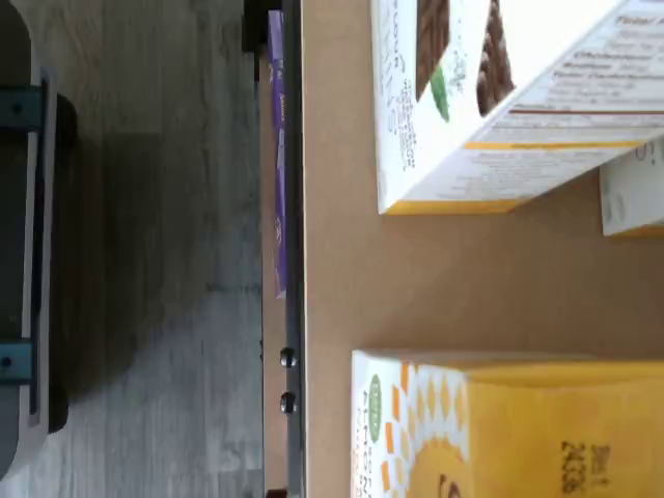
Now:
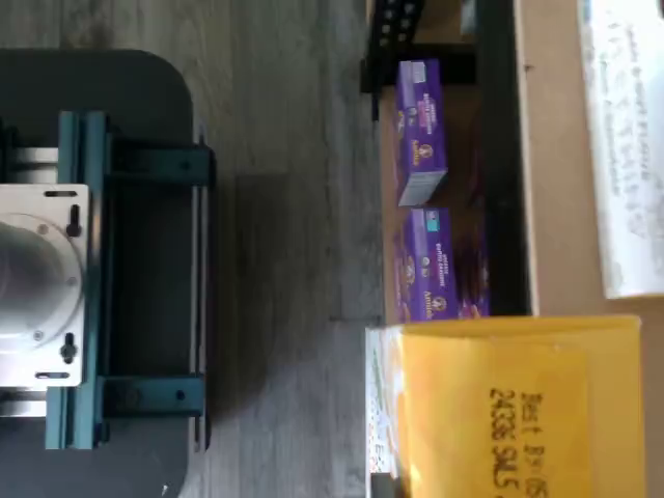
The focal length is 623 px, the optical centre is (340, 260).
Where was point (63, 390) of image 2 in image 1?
out of view
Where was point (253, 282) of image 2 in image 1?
[123, 250]
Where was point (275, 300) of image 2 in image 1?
[147, 269]
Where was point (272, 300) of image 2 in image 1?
[143, 269]
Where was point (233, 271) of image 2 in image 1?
[101, 237]
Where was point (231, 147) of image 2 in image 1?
[100, 104]
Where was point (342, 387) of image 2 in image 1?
[219, 359]
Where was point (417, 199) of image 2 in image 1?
hidden
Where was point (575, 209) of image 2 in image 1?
[351, 116]
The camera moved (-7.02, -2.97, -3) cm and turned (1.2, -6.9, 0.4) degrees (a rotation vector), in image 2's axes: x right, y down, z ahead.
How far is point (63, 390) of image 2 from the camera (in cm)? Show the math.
Same point in image 1: out of view, so can't triangulate
Depth by eye ≈ 58.8 cm
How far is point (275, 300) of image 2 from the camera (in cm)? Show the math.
Same point in image 1: (147, 269)
Lens distortion: small
With the camera's turn undone = (147, 269) rotated by (-1.2, 6.9, -0.4) degrees = (227, 283)
Shift in x = 227 - 275 = -48 px
Pixels from centre = 227 - 340 = -113 px
Depth = (focal length × move right - pixels from centre × move ahead) / shift = (623 × (-7.02) - (-113) × (-3)) / (-48) = (-4373.46 - 339) / (-48) = -4712.46 / (-48) = 98.2 cm
